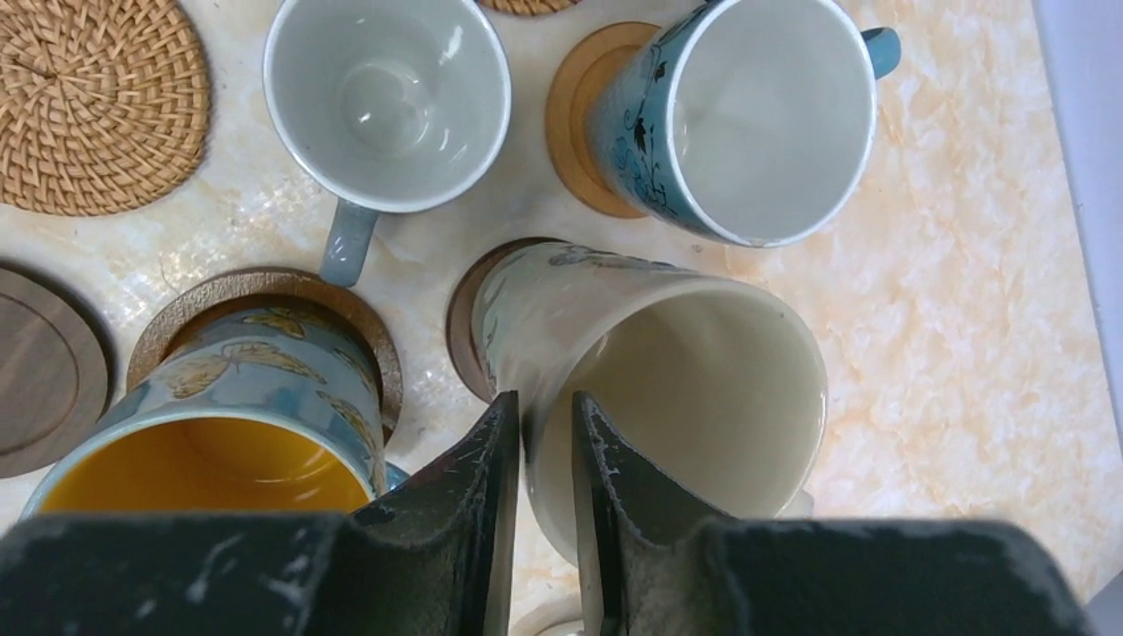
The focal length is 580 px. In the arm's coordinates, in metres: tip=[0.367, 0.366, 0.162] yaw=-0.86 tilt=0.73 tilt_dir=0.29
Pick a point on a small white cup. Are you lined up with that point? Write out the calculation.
Small white cup: at (387, 73)
Going straight down, the gripper lands at: (516, 370)
Error right in the picture: about -0.026 m
Error up in the picture: about 0.100 m
Picture right, in the arm's axes = (cos(yaw), sin(yaw)) = (cos(-0.86), sin(-0.86)) = (0.652, -0.758)
Picture up, in the arm's axes = (-sin(yaw), cos(yaw)) = (0.758, 0.652)
Move = error right * picture right + error up * picture up = -0.026 * (0.652, -0.758) + 0.100 * (0.758, 0.652) = (0.059, 0.085) m
Goal = tip + move = (0.367, 0.366) + (0.059, 0.085) = (0.426, 0.451) m
Length of the move = sqrt(0.059^2 + 0.085^2) = 0.103 m
Lined up (within 0.02 m)? 0.103 >= 0.02, so no
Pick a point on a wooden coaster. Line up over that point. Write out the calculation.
Wooden coaster: at (52, 354)
Going straight down, the gripper lands at: (516, 370)
Error right in the picture: about -0.159 m
Error up in the picture: about -0.010 m (measured parallel to the ground, though from here the point appears above the landing spot)
Picture right, in the arm's axes = (cos(yaw), sin(yaw)) = (cos(-0.86), sin(-0.86)) = (0.652, -0.758)
Picture up, in the arm's axes = (-sin(yaw), cos(yaw)) = (0.758, 0.652)
Move = error right * picture right + error up * picture up = -0.159 * (0.652, -0.758) + (-0.010) * (0.758, 0.652) = (-0.111, 0.114) m
Goal = tip + move = (0.367, 0.366) + (-0.111, 0.114) = (0.256, 0.480) m
Length of the move = sqrt((-0.111)^2 + 0.114^2) = 0.159 m
Lined up to begin with (within 0.02 m)? 0.159 >= 0.02, so no
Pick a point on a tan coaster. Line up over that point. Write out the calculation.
Tan coaster: at (103, 65)
Going straight down, the gripper lands at: (516, 370)
Error right in the picture: about -0.126 m
Error up in the picture: about 0.098 m
Picture right, in the arm's axes = (cos(yaw), sin(yaw)) = (cos(-0.86), sin(-0.86)) = (0.652, -0.758)
Picture up, in the arm's axes = (-sin(yaw), cos(yaw)) = (0.758, 0.652)
Move = error right * picture right + error up * picture up = -0.126 * (0.652, -0.758) + 0.098 * (0.758, 0.652) = (-0.008, 0.159) m
Goal = tip + move = (0.367, 0.366) + (-0.008, 0.159) = (0.359, 0.525) m
Length of the move = sqrt((-0.008)^2 + 0.159^2) = 0.159 m
Lined up to begin with (within 0.02 m)? 0.159 >= 0.02, so no
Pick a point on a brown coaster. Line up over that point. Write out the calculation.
Brown coaster: at (605, 49)
Going straight down, the gripper lands at: (516, 370)
Error right in the picture: about 0.071 m
Error up in the picture: about 0.118 m
Picture right, in the arm's axes = (cos(yaw), sin(yaw)) = (cos(-0.86), sin(-0.86)) = (0.652, -0.758)
Picture up, in the arm's axes = (-sin(yaw), cos(yaw)) = (0.758, 0.652)
Move = error right * picture right + error up * picture up = 0.071 * (0.652, -0.758) + 0.118 * (0.758, 0.652) = (0.136, 0.023) m
Goal = tip + move = (0.367, 0.366) + (0.136, 0.023) = (0.503, 0.389) m
Length of the move = sqrt(0.136^2 + 0.023^2) = 0.138 m
Lined up to begin with (within 0.02 m)? 0.138 >= 0.02, so no
